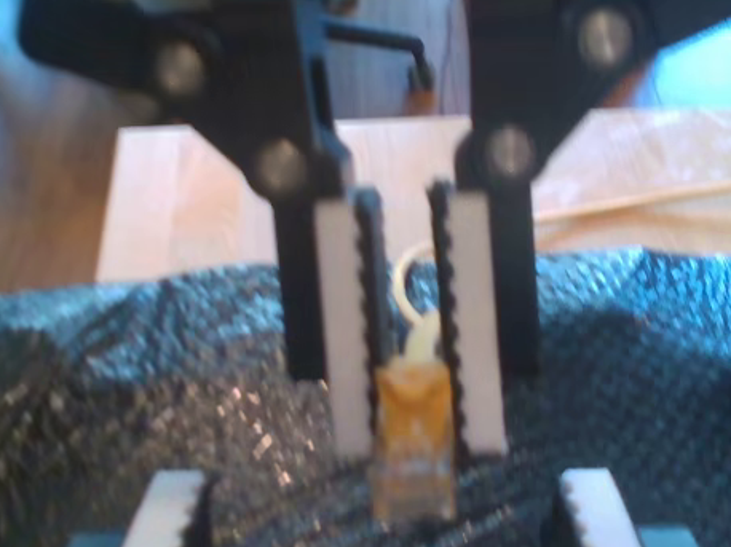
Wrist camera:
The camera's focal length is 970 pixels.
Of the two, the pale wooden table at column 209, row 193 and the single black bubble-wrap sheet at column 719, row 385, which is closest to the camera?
the single black bubble-wrap sheet

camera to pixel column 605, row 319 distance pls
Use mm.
477 mm

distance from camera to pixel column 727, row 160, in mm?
671 mm

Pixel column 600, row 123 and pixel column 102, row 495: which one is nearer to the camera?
pixel column 102, row 495

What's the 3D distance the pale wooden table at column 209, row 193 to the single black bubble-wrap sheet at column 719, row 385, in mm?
363 mm

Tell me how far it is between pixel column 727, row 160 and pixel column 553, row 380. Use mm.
300 mm

